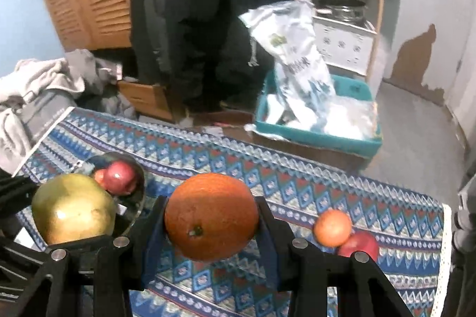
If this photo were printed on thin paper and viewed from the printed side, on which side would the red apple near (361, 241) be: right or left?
Right.
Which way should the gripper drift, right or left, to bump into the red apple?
Right.
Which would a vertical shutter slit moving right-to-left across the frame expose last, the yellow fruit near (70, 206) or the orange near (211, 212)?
The yellow fruit.
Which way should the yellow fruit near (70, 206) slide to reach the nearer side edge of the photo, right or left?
Left.
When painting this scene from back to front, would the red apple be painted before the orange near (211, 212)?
Yes.
